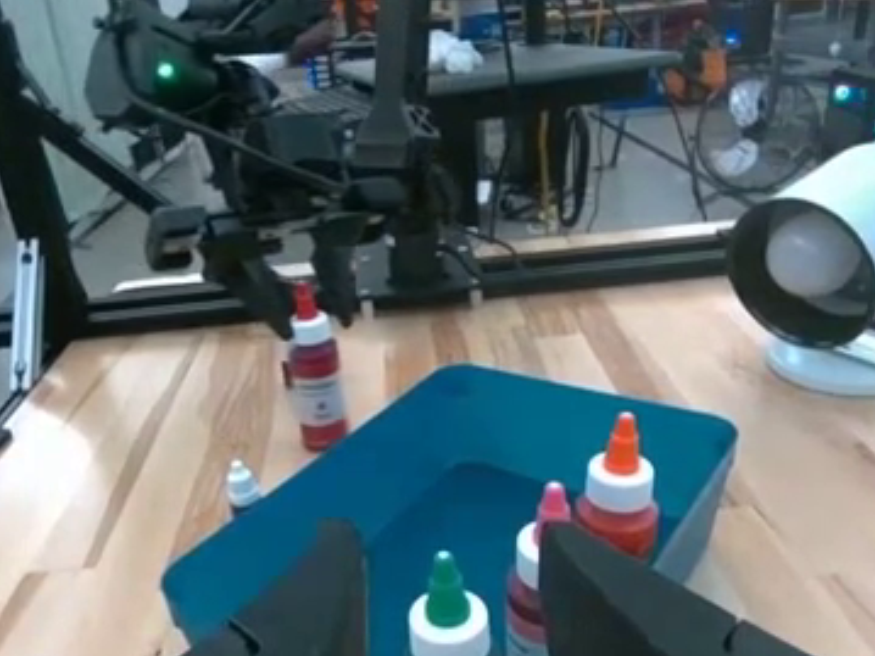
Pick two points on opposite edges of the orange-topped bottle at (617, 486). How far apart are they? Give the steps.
Real size: about 2.7 cm
Endpoints: (586, 486), (654, 486)
Size in the image = 654 - 586 = 68 px
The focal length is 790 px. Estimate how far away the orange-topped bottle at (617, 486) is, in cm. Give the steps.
Depth = focal length * real size / size in the image = 790 * 2.7 / 68 = 31.4 cm
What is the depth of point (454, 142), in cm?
129.3
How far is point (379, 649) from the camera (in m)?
0.39
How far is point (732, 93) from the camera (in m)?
4.01
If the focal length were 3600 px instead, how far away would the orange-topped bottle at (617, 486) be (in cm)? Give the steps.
Depth = focal length * real size / size in the image = 3600 * 2.7 / 68 = 142.9 cm
